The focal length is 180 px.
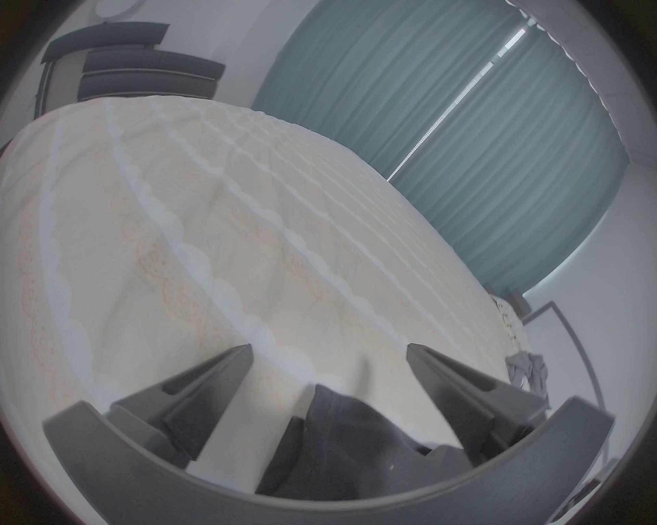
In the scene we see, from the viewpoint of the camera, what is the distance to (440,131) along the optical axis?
1042 mm

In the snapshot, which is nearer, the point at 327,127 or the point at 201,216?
the point at 201,216

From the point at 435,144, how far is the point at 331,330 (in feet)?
5.38

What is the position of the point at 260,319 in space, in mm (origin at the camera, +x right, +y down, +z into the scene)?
(-38, 32, 96)

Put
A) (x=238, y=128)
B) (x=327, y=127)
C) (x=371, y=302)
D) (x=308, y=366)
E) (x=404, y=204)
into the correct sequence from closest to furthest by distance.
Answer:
(x=308, y=366) < (x=371, y=302) < (x=238, y=128) < (x=404, y=204) < (x=327, y=127)

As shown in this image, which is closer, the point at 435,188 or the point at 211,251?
the point at 211,251

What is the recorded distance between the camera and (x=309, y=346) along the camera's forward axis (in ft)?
0.34

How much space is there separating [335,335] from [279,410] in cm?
6.1

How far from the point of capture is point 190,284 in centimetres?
8.2

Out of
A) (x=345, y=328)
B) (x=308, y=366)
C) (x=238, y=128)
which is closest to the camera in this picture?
(x=308, y=366)

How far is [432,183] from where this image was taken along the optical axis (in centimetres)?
125.3

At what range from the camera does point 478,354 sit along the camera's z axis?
0.862 ft

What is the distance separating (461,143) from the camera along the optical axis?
1007 mm

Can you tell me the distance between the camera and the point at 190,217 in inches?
4.08

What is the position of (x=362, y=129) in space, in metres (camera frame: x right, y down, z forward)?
(0.308, -1.174, 1.316)

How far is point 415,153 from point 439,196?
407 millimetres

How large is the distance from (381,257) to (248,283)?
183 millimetres

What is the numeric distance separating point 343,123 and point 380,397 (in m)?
1.86

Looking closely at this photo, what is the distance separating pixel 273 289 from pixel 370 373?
0.09 m

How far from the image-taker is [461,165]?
42.66 inches

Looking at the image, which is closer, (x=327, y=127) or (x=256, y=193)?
(x=256, y=193)

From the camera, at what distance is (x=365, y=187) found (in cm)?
47.5

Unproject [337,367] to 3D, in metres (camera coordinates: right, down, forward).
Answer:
(0.006, 0.068, 0.104)
